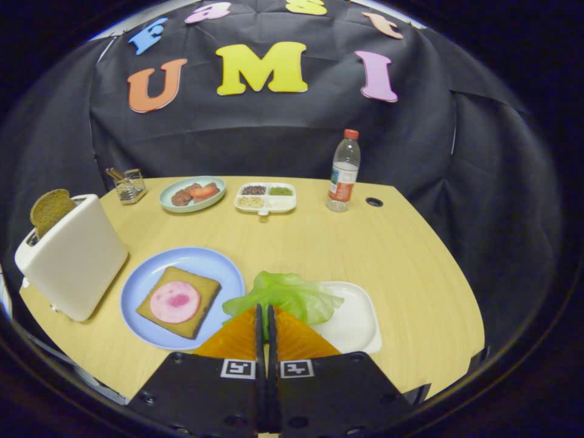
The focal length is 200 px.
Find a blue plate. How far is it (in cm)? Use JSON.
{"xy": [154, 277], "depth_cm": 28.3}
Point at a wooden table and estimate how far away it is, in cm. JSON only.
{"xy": [364, 249], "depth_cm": 36.7}
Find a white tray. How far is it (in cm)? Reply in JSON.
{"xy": [354, 322], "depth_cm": 21.7}
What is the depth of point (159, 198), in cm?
50.5
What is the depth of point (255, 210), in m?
0.473
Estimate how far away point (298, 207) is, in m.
0.516
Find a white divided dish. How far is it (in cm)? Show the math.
Pixel: (266, 198)
Endpoints: (234, 199), (296, 199)
Span in pixels = 296 − 234 = 62 px
Real span ≈ 16.6 cm
Distance = focal length × real span / span in pixels = 200 × 16.6 / 62 = 53.5 cm
